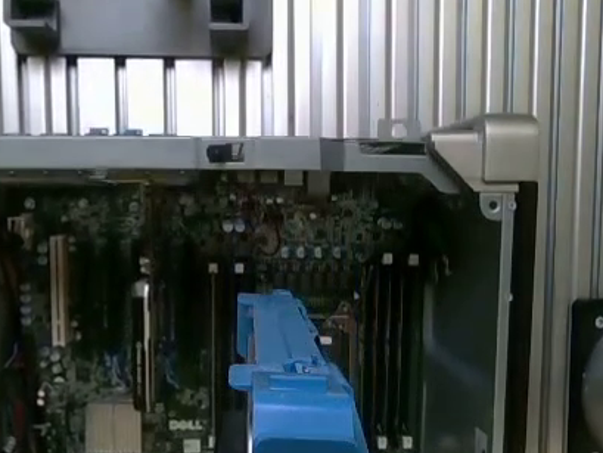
Tell me which of the blue rail at pixel (289, 397) and the surface at (549, 78) sits nearer to the lens.
The blue rail at pixel (289, 397)
Which is nearer in depth, the surface at (319, 161) or the surface at (316, 112)?
The surface at (319, 161)
I'm trying to figure out if the surface at (431, 263) or the surface at (358, 164) is closer to the camera. Which?
The surface at (358, 164)
